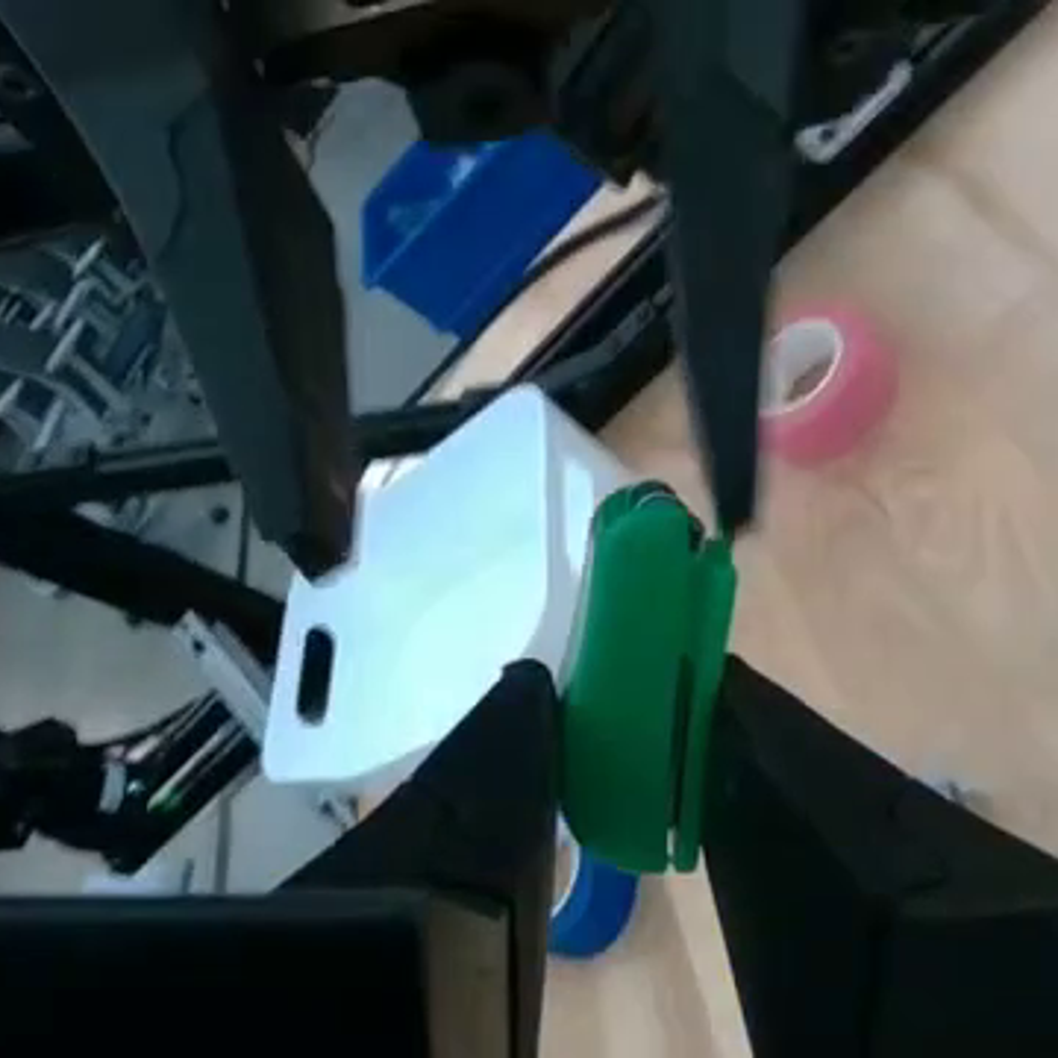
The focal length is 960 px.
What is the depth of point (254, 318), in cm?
9.6
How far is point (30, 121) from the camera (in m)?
0.13
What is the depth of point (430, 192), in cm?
224.7
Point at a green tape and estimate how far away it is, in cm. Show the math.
Position in the image: (633, 683)
Edges: (617, 869), (671, 490)
Span in the image = sqrt((671 - 617)**2 + (869 - 490)**2) = 383 px
True span ~ 4.1 cm
Depth = focal length * true span / span in the image = 960 * 4.1 / 383 = 10.3 cm
